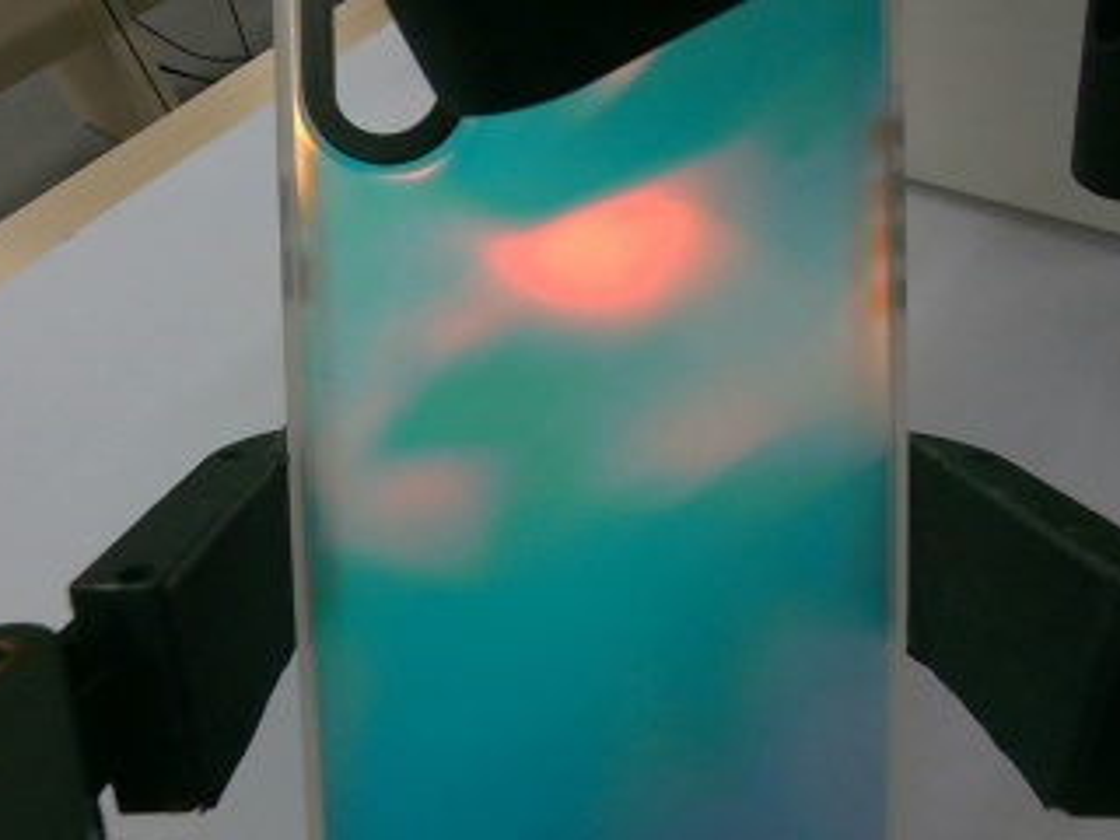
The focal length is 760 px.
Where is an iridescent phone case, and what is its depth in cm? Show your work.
Location: (589, 309)
Endpoints: (292, 420), (897, 420)
Size in pixels = 897 - 292 = 605 px
Real size ≈ 6.1 cm
Depth = focal length × real size / size in pixels = 760 × 6.1 / 605 = 7.7 cm
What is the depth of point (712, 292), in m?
0.07
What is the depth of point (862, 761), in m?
0.08
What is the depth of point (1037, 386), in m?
0.21
